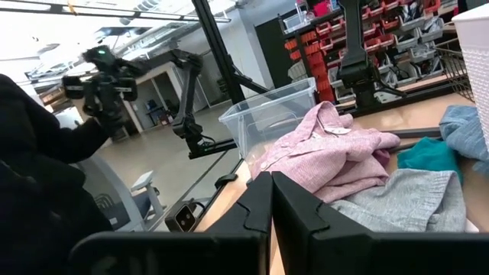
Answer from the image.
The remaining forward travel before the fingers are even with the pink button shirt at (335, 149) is 23.6 cm.
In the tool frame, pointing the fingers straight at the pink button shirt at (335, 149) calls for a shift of 12.2 cm right and 8.6 cm down.
